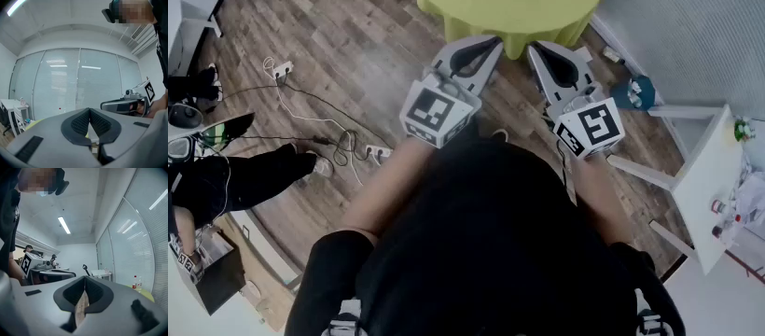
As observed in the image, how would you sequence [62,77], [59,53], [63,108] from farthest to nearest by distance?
1. [59,53]
2. [62,77]
3. [63,108]

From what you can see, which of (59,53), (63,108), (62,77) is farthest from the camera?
(59,53)

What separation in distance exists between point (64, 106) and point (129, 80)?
5.850 ft

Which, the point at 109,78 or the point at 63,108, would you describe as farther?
the point at 109,78

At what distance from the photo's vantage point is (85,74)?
1087 millimetres

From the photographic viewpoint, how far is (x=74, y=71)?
43.39 inches

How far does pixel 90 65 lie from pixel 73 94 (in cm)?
77.9

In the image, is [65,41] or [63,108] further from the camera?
[65,41]

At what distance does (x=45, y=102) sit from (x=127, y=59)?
2704 mm

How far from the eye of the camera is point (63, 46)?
1.234 m

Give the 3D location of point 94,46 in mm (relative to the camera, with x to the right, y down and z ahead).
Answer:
(299, -1141, 1260)

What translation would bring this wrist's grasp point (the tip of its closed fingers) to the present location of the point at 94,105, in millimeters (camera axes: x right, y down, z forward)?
(196, 404, 856)

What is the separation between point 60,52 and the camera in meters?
1.208

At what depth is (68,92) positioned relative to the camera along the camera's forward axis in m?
1.018

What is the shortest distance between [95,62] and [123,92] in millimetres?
1057

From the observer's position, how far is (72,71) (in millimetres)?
1102

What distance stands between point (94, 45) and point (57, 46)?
3.677 feet

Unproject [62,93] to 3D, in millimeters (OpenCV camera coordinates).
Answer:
(-450, 191, 1015)

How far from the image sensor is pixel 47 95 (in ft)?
3.274

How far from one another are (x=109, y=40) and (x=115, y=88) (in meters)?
1.833

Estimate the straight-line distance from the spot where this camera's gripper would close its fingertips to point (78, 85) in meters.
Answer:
0.939

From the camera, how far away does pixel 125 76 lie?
3.623 ft

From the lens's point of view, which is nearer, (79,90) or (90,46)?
(79,90)

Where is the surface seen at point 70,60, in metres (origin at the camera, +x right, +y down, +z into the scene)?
(-0.344, -0.570, 1.152)

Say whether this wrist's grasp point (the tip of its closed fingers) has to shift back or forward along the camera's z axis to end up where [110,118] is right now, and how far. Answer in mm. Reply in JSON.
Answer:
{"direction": "back", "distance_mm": 51}

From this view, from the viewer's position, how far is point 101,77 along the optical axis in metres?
1.081

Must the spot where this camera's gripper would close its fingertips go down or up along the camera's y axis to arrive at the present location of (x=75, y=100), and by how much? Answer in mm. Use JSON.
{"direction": "down", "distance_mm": 275}
